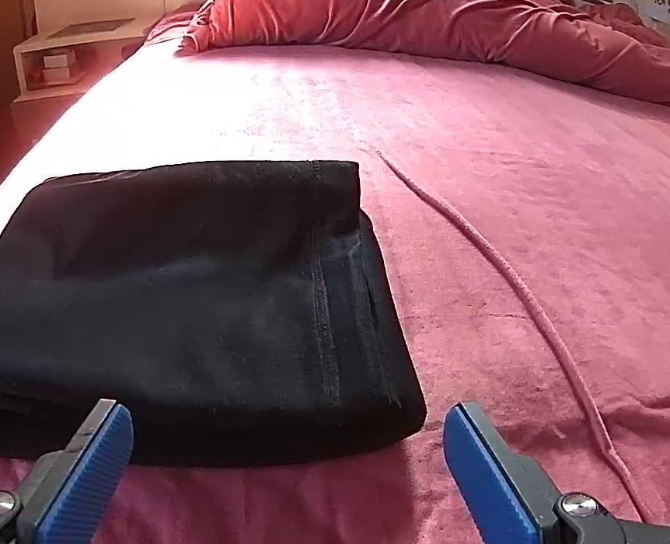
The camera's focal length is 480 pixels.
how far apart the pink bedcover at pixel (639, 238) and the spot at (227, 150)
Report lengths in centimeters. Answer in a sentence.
That's roughly 50.4 centimetres.
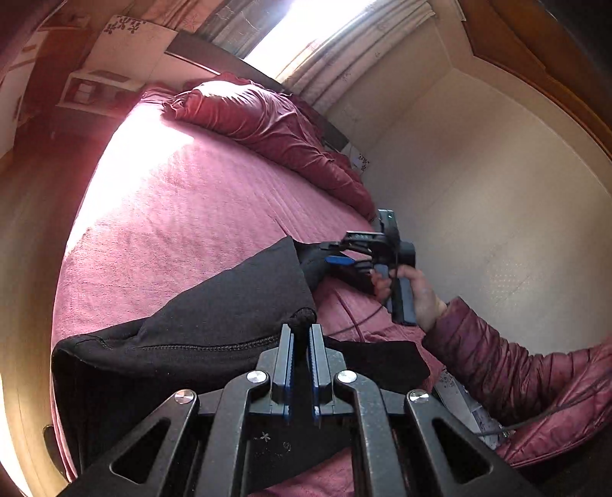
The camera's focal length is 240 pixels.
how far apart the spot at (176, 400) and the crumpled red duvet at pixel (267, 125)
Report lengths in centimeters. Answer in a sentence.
That's roughly 121.4 centimetres.
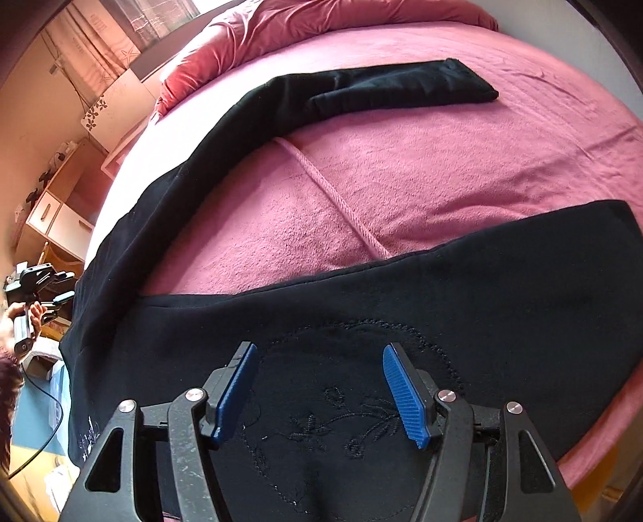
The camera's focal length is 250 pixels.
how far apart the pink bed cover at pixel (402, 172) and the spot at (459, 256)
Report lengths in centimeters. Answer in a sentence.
That's roughly 9.8 centimetres.
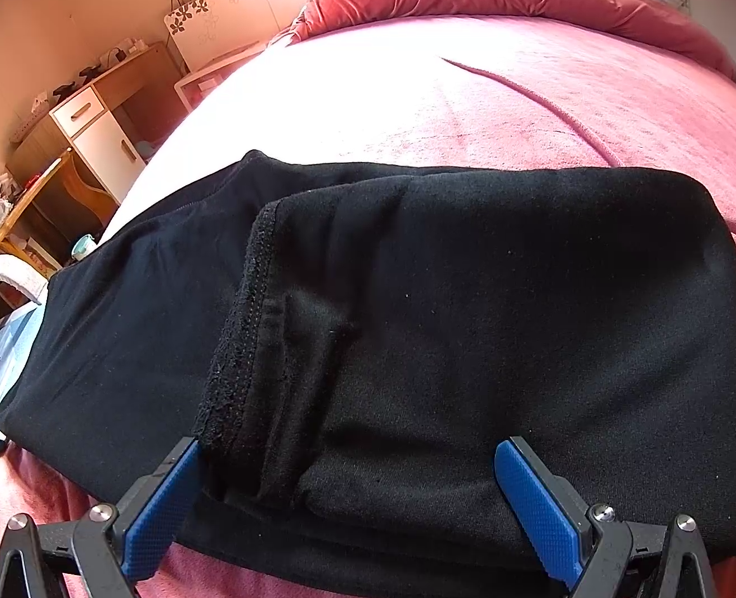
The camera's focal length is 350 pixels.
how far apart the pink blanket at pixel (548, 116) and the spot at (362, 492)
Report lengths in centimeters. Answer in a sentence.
That's roughly 31.1 centimetres.
